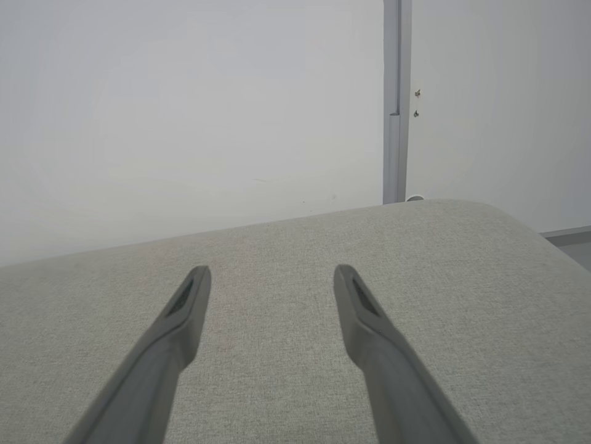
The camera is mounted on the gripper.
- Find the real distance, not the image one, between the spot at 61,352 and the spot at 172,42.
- 490 millimeters
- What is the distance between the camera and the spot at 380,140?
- 617 millimeters
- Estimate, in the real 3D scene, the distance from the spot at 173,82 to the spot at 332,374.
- 525 millimeters
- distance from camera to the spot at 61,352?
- 286 millimeters
